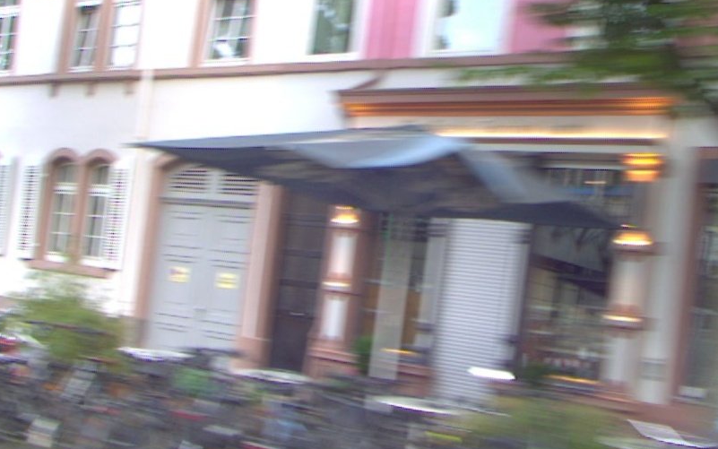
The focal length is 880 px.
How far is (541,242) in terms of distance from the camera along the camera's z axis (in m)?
11.2

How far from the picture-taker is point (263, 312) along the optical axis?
1331cm

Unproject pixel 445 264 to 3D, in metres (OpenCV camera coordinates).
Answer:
(1.14, 0.52, 11.58)

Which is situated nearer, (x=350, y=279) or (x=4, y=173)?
(x=350, y=279)

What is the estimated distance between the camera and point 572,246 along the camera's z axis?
15918 millimetres

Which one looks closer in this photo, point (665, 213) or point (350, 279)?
point (665, 213)

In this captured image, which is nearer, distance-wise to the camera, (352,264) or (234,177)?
(234,177)

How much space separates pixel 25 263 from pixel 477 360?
30.8 ft

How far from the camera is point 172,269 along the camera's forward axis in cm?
1485

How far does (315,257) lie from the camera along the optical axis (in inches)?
512

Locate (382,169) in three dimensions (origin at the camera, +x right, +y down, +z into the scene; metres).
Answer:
(0.16, -0.33, 5.76)

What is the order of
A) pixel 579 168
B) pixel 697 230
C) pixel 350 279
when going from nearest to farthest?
pixel 697 230
pixel 579 168
pixel 350 279

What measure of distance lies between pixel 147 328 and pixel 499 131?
6996 millimetres

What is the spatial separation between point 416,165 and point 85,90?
1198 centimetres

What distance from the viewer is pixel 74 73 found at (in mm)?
16834

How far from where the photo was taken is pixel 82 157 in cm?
1611

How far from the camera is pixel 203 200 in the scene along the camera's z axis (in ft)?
47.9

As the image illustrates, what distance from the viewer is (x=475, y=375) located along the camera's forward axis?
36.5 feet

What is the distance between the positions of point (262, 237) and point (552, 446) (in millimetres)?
8702

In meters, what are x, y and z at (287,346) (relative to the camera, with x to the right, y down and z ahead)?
(-1.05, 1.75, 13.07)

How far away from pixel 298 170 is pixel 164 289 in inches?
310

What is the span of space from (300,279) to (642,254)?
17.1 feet

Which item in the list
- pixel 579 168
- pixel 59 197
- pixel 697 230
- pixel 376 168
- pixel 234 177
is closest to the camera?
pixel 376 168
